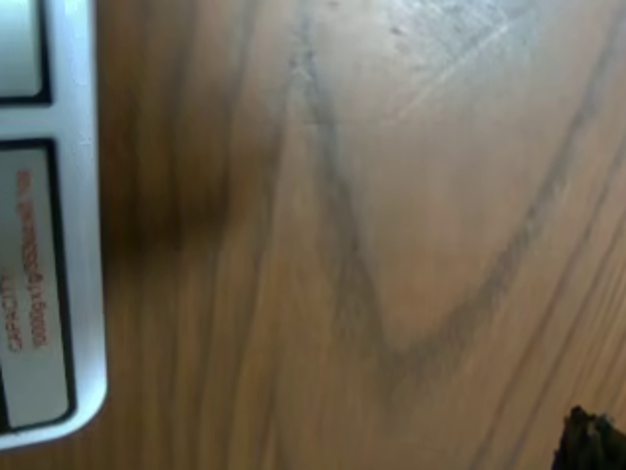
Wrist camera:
Quick one: depth of the surface at (474, 196)? In centimeters, please. Round it.
16
Which is at a greater distance from the camera, the surface at (281, 435) or the surface at (46, 216)?
surface at (281, 435)
7.2 cm — is the surface at (117, 91) closer than that to the camera? True or false?
false
The surface at (265, 141) to the surface at (281, 435), how far? In centimeters, please. Round it.
9
How far is the surface at (384, 168) from where the picture was taken? In centimeters, please. Round it.
15
Using depth, how far is the surface at (384, 168) from the surface at (182, 237)? In centimeters, please. Round it.
5
